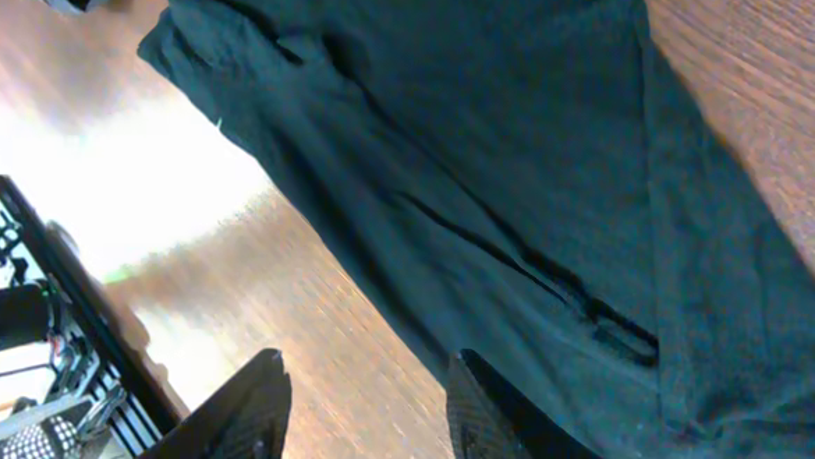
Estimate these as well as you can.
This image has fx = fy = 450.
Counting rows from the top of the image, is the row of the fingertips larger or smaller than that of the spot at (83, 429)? Smaller.
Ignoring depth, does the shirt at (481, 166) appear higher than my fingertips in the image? Yes.
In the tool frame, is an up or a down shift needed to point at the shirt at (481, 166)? Down.
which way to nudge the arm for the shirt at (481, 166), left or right Right.
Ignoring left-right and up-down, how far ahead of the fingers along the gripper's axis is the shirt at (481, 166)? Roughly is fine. 21 cm.
